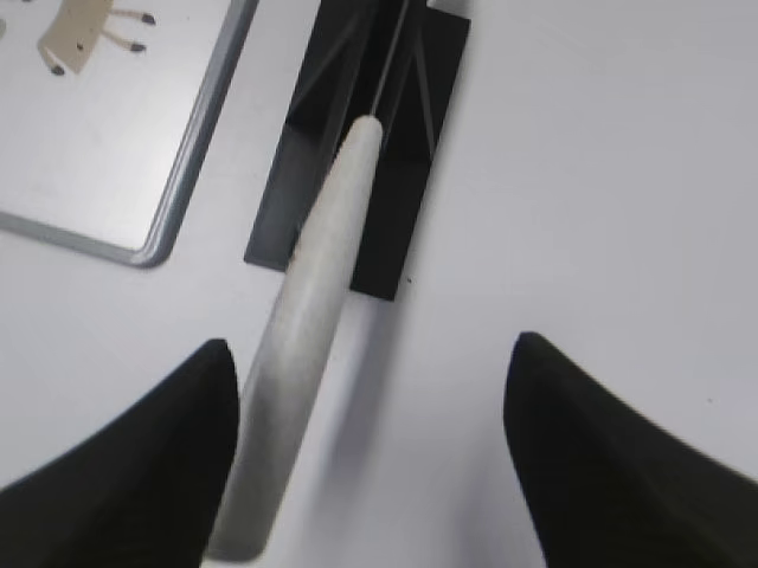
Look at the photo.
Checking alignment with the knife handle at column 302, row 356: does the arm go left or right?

Left.

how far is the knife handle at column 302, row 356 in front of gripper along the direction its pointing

2.7 cm.

